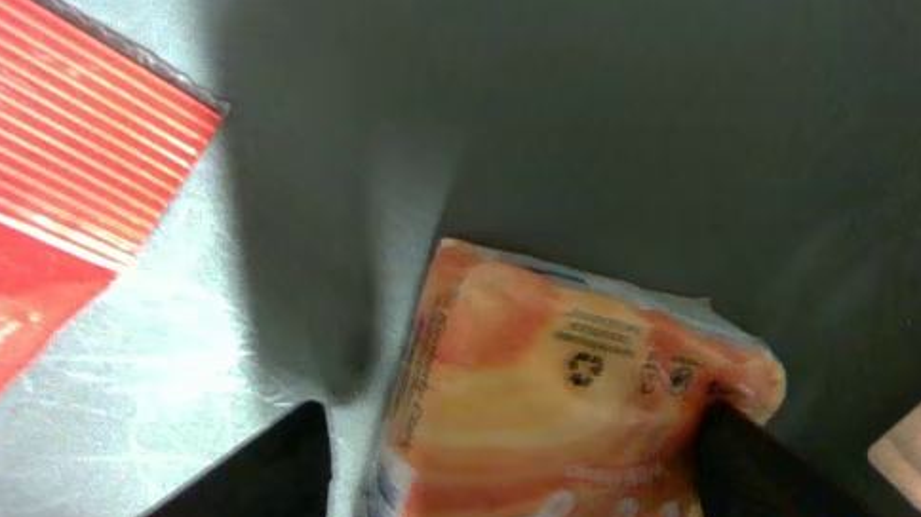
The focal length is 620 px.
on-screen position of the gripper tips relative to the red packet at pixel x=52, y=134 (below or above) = below
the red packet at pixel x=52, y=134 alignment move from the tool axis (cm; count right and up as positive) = -6, 5
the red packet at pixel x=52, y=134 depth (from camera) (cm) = 8
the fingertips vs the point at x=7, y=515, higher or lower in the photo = higher
